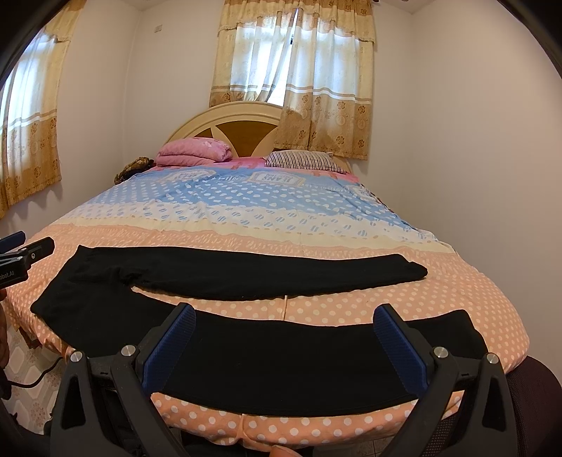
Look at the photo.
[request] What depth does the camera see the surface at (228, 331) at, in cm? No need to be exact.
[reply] 25 centimeters
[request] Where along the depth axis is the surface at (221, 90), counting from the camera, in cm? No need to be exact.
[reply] 160 centimeters
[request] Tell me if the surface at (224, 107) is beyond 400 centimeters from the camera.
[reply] no
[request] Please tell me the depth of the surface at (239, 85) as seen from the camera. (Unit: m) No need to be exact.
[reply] 1.58 meters
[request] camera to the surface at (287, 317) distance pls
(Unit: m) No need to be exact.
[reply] 0.28 meters
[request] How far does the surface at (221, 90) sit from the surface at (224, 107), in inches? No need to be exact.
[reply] 8 inches
